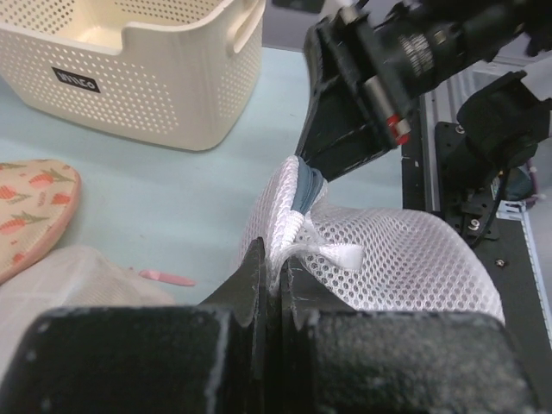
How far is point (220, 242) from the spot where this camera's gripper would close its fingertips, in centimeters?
27.3

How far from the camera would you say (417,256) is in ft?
0.547

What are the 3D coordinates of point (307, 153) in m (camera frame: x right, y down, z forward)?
(0.021, -0.040, 0.247)

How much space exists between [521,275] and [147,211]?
46.9 centimetres

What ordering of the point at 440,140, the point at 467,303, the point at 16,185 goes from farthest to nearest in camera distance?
the point at 440,140, the point at 16,185, the point at 467,303

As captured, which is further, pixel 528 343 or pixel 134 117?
pixel 134 117

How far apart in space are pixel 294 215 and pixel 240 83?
384 millimetres

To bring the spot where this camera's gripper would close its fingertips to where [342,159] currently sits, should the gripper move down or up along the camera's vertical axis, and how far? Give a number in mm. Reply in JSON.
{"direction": "up", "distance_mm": 54}

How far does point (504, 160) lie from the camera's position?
369mm

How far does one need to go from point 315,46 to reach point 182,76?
0.612 feet

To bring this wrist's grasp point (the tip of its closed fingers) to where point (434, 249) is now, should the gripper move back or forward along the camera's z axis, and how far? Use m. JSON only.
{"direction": "forward", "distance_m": 0.020}

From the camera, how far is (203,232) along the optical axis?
0.419m

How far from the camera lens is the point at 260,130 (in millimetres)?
510

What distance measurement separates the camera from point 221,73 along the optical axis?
39.6 centimetres

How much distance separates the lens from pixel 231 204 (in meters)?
0.441

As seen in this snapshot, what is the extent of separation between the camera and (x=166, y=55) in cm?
33.6

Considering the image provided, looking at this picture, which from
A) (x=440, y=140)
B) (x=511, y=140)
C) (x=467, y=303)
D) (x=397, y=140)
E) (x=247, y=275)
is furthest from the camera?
(x=440, y=140)

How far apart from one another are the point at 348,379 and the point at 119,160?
1.646 ft

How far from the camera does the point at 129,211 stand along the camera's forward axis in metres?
0.429

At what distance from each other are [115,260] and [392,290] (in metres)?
0.345

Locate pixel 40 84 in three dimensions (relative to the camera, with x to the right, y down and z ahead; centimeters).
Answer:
(-31.1, -16.3, 43.4)

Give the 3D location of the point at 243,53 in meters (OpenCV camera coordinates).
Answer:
(-0.046, -0.201, 0.434)

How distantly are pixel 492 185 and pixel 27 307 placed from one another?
1.793 ft

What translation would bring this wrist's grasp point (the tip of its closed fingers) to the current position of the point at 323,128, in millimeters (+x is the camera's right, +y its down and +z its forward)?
(34, -75, 93)

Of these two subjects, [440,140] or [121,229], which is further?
[440,140]

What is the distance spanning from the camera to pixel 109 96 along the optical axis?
0.411 meters

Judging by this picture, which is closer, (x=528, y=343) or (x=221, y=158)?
(x=528, y=343)
